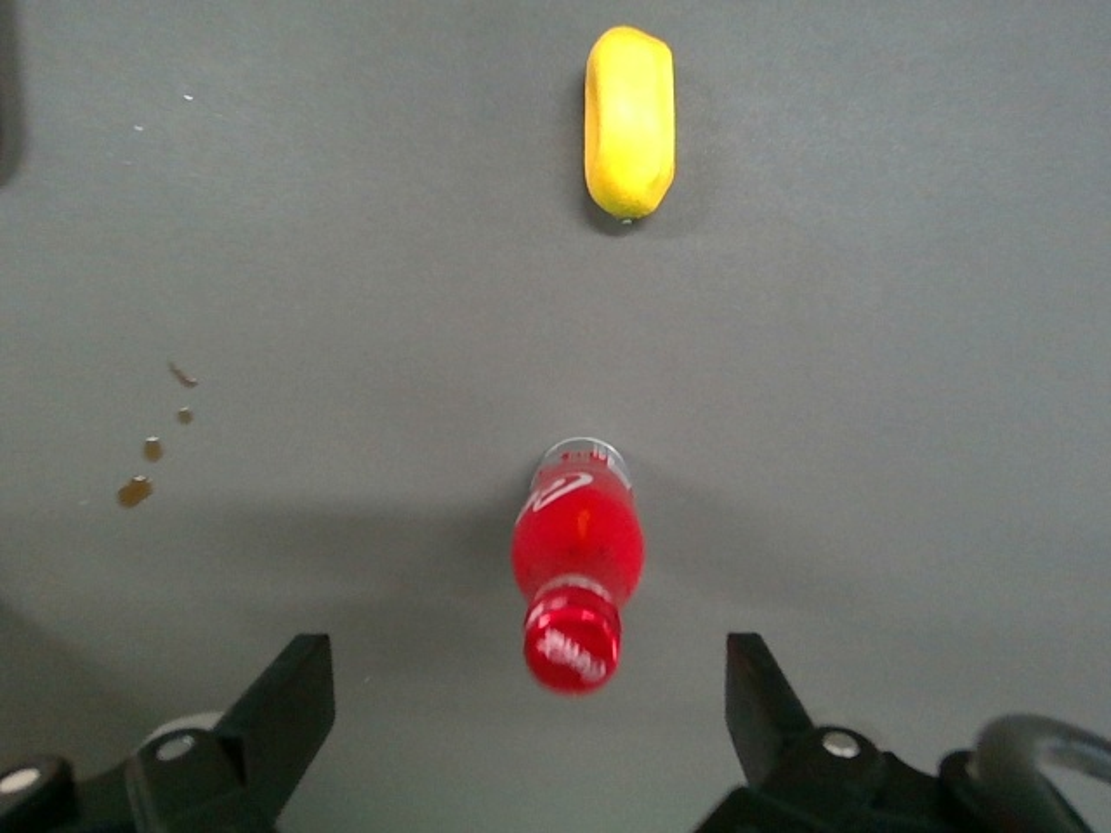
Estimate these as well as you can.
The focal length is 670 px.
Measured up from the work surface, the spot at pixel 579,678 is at 191 mm.
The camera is 358 mm above the work surface.
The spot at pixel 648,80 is 43 mm above the work surface.
